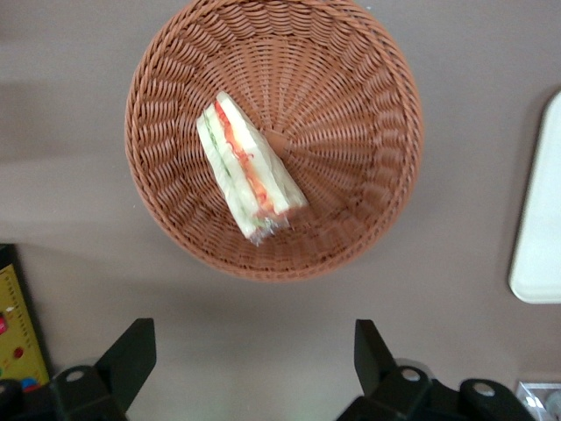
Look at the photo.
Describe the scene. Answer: A wrapped sandwich lies in a round woven basket on a plain grey surface. A white item is partly visible at the right edge, and a yellow and black object is at the left. Two black gripper jaws reach in from the bottom.
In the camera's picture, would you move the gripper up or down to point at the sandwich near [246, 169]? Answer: Up
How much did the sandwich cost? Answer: The photo doesn't show a price, so I can't tell.
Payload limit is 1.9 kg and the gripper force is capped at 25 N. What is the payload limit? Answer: 1.9 kg
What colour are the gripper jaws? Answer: Black
